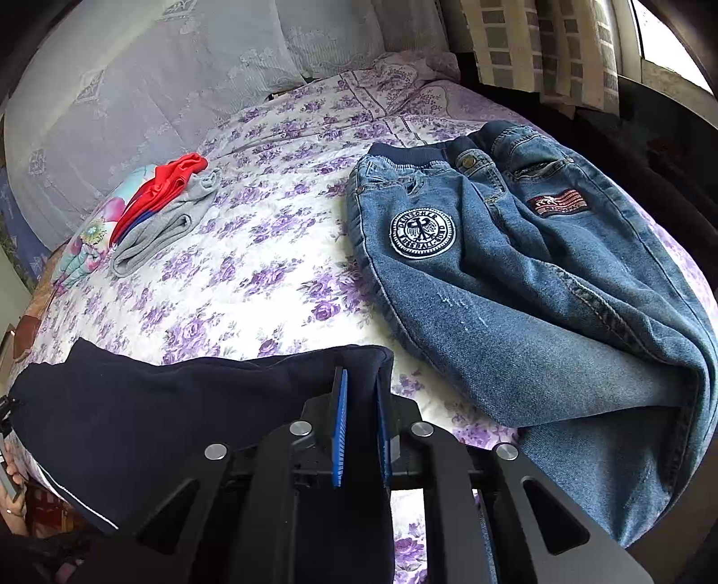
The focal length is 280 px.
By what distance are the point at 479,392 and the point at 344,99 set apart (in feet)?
2.316

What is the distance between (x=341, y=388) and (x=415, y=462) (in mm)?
42

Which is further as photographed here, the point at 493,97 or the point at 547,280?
the point at 493,97

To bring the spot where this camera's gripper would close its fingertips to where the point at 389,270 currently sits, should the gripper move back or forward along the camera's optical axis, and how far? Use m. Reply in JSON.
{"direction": "forward", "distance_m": 0.050}

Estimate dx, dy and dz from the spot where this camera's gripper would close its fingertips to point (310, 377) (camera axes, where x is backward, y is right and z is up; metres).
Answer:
(-0.017, -0.028, -0.002)

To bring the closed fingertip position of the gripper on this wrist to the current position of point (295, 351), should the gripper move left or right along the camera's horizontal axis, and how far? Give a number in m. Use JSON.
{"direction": "left", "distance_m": 0.044}

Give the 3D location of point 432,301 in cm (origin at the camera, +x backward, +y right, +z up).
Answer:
(-15.0, 4.0, 0.3)

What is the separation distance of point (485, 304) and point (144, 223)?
1.703 feet

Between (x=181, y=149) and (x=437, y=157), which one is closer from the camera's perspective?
(x=437, y=157)

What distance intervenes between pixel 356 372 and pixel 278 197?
317 mm

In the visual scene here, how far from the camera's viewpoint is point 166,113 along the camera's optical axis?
551 millimetres

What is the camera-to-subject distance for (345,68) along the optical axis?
53.6 centimetres

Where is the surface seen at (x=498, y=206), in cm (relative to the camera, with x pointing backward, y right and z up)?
(-20.1, 11.6, 8.4)

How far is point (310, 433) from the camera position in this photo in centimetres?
7.6

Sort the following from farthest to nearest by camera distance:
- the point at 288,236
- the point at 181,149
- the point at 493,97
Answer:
the point at 181,149, the point at 493,97, the point at 288,236

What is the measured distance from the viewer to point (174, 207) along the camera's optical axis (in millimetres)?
371

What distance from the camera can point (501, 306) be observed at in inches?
5.18

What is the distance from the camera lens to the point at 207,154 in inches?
24.04

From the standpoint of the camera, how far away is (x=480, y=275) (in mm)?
159

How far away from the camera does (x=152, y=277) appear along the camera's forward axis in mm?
322

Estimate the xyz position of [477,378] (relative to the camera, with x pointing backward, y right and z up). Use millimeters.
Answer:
(-115, 53, -32)

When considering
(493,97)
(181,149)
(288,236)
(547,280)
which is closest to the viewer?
(547,280)

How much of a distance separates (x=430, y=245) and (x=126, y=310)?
16.02 inches

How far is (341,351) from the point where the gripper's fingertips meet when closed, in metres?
0.024

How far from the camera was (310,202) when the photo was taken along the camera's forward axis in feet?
1.057

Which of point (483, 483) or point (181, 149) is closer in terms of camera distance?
point (483, 483)

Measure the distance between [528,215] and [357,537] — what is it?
0.242 metres
